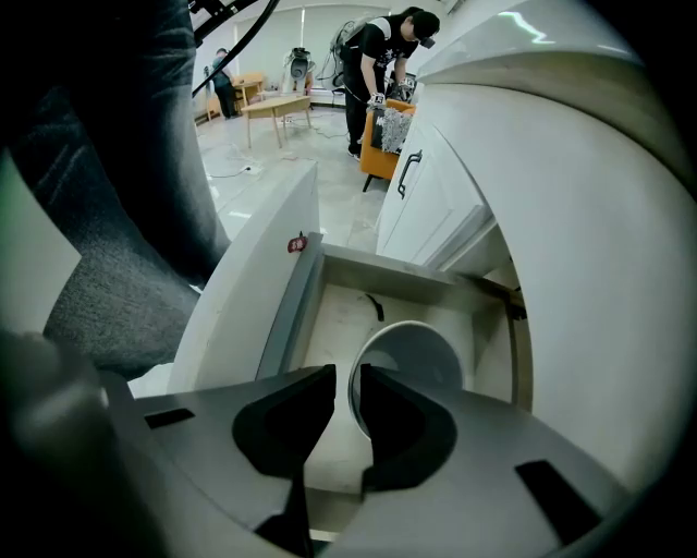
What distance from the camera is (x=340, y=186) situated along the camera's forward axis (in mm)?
1112

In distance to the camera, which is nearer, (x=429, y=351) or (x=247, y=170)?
(x=429, y=351)

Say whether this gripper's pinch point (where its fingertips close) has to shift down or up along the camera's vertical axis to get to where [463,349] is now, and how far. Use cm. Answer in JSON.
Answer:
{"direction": "down", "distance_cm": 3.0}

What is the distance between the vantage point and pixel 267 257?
77mm

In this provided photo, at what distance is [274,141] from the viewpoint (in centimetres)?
141.3

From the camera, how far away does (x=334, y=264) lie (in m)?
0.163

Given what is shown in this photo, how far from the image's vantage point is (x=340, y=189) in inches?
43.36

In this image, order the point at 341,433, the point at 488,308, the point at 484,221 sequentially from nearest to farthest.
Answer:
the point at 484,221, the point at 341,433, the point at 488,308

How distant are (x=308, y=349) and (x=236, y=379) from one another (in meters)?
0.109

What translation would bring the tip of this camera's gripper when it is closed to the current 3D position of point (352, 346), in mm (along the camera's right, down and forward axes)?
(11, 15, 67)

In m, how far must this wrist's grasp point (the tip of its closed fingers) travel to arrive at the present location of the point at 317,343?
0.072

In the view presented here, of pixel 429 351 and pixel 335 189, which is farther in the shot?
pixel 335 189

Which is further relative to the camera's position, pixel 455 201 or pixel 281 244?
pixel 455 201

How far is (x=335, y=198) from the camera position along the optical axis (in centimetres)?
105.0

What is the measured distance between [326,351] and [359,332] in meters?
0.043

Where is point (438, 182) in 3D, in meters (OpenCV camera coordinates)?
(0.127, -0.145, 0.191)

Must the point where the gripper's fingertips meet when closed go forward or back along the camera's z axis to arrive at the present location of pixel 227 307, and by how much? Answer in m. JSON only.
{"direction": "back", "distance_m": 0.052}

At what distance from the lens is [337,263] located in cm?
16.1

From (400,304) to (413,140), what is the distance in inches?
20.83

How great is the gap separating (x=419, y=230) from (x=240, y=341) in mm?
262

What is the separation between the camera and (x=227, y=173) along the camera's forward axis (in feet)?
3.700

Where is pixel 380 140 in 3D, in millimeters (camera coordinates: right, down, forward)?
(185, -830, 744)

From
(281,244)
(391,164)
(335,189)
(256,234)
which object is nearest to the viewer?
(256,234)

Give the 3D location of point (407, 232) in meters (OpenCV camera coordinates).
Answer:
(0.116, -0.102, 0.299)

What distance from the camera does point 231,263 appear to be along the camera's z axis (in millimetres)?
61

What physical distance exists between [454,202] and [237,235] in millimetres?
194

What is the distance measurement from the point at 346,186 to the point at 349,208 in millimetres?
254
